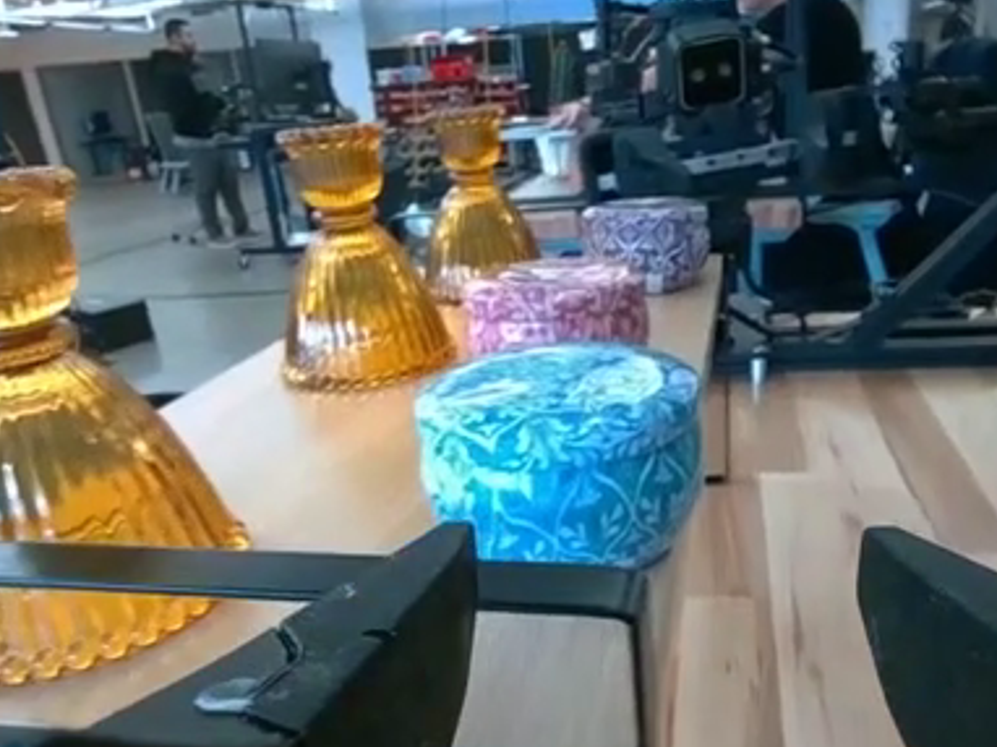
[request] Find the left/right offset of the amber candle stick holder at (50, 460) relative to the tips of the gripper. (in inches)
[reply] 4.7 inches left.
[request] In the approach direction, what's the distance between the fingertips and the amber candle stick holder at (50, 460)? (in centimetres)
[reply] Roughly 5.7 centimetres ahead of the tips.
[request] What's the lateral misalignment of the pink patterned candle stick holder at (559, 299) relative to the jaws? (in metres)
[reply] Roughly 0.023 metres left for the pink patterned candle stick holder at (559, 299).
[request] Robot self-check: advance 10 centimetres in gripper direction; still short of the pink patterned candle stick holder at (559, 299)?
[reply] Yes.
